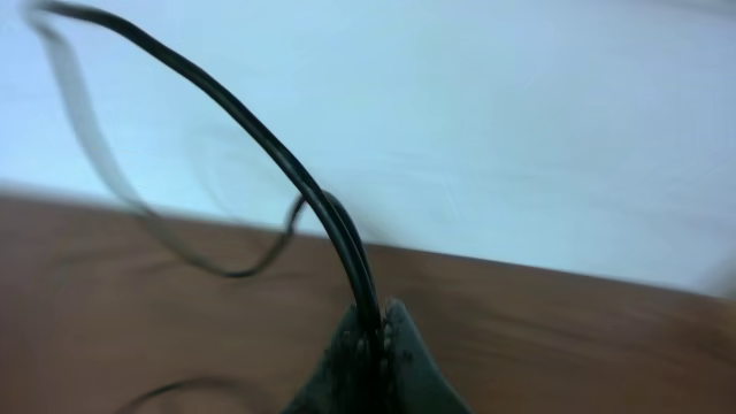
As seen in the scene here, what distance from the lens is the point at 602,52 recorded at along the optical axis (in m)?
0.35

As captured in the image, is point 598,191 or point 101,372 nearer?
point 101,372

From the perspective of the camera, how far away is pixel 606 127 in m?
0.40

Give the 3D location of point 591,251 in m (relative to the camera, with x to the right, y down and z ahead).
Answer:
(0.321, 0.065, 0.523)

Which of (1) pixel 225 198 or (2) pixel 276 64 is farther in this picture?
(1) pixel 225 198

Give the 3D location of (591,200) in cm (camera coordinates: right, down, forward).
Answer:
(28.4, -0.6, 46.3)

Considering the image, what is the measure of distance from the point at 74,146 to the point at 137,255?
0.492 feet

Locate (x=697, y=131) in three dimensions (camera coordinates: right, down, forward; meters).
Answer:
(0.354, -0.078, 0.393)

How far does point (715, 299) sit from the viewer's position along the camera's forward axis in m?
0.57

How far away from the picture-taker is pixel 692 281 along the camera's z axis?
1.821 feet

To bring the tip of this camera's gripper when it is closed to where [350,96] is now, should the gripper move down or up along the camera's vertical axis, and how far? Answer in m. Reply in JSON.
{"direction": "up", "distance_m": 0.149}

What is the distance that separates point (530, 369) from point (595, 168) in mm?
248

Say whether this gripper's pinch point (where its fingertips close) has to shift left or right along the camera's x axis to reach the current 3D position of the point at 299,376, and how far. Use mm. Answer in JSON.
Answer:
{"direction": "left", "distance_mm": 68}

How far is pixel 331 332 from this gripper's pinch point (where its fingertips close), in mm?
354

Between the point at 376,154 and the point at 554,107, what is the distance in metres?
0.20

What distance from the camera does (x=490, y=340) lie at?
1.496 ft

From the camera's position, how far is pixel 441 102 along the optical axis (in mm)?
389

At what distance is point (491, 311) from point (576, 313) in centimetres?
12.7

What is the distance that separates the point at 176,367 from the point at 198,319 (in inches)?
2.15

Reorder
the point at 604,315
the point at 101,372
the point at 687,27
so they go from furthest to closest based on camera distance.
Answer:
the point at 604,315 > the point at 101,372 > the point at 687,27

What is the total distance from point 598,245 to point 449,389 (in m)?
0.56

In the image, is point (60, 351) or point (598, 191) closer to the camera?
point (60, 351)

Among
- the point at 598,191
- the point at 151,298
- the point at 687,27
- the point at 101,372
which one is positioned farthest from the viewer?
the point at 598,191

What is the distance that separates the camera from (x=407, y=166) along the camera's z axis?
0.44 meters

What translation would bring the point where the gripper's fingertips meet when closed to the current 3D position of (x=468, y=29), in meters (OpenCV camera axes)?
(0.095, -0.196, 0.245)

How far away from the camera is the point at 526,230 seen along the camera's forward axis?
1.650ft

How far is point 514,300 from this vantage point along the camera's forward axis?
1.662 feet
